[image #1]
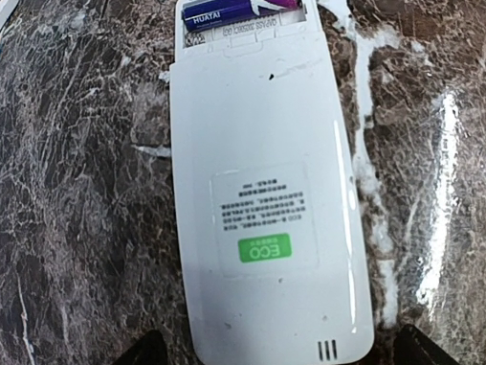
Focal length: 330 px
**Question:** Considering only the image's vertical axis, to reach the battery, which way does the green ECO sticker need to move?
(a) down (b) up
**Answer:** b

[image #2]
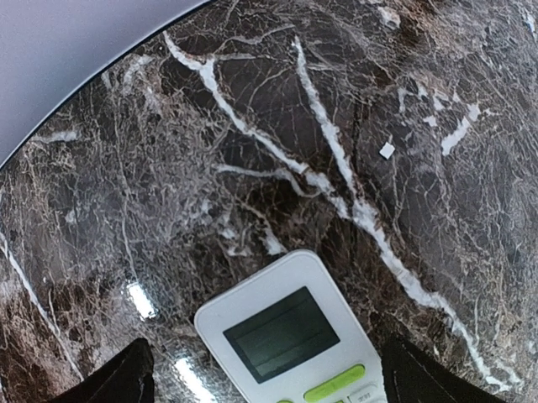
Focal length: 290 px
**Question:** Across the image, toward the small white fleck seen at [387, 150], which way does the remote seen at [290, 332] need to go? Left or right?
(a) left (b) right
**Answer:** b

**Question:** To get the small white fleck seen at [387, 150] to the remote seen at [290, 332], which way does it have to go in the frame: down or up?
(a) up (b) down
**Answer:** b

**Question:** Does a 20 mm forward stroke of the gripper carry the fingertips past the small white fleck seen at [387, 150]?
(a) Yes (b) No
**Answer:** b

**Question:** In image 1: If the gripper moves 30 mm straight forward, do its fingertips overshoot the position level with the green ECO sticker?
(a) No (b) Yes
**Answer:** b

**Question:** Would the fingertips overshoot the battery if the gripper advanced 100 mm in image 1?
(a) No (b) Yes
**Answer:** b

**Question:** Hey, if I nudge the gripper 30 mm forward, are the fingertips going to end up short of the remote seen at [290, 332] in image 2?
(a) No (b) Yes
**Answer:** a

